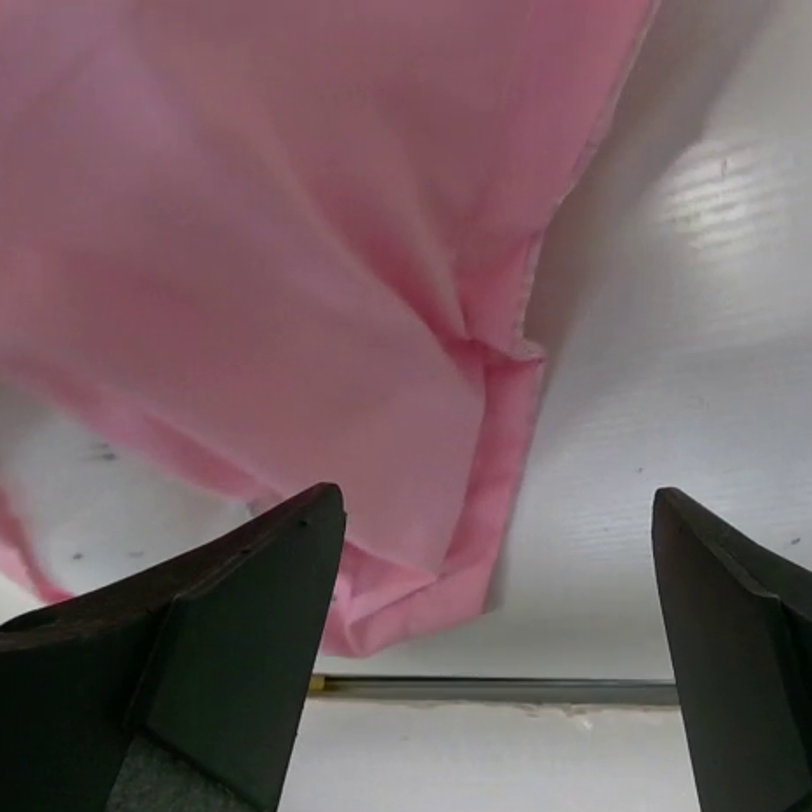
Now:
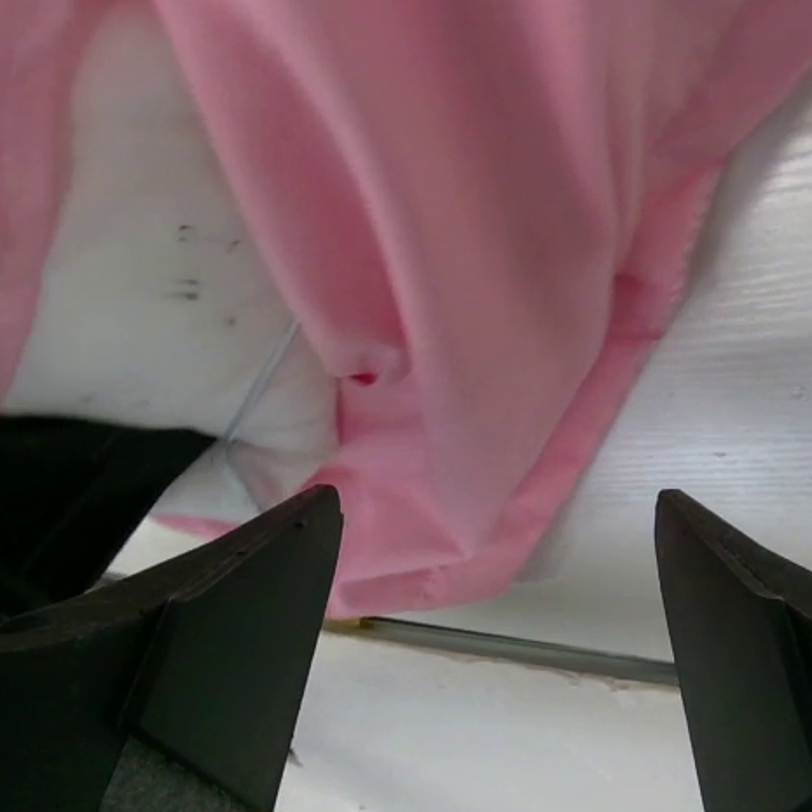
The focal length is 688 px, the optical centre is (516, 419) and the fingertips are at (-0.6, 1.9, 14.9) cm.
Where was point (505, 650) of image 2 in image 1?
[463, 691]
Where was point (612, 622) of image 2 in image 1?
[554, 653]
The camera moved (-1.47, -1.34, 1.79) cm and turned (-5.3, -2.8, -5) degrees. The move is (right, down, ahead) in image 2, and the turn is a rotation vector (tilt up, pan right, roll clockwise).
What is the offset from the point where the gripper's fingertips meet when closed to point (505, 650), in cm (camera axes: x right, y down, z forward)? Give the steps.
Same point in image 1: (463, 691)
Lens distortion: small
Corrected for the turn = (463, 691) rotated by (5.3, 2.8, 5) degrees = (478, 615)
Parallax in y = 615 - 650 = -35 px
Pixels from centre = 615 - 419 = 196 px
Depth = (focal length * move down - pixels from centre * move ahead) / parallax = (688 * (-1.34) - 196 * 1.79) / (-35) = (-921.92 - 350.84) / (-35) = -1272.76 / (-35) = 36.4 cm
Right of the camera = (x - centre x) * depth / focal length = (505 - 516) * 36.4 / 688 = -0.6 cm
Down from the camera = (y - centre y) * depth / focal length = (650 - 419) * 36.4 / 688 = 12.2 cm
From the fingertips = (right, down, depth) - fingertips = (-0.6, 12.2, 36.4) - (-0.6, 1.9, 14.9) = (0.0, 10.3, 21.5) cm
If I closed now, would that point be between the fingertips? no
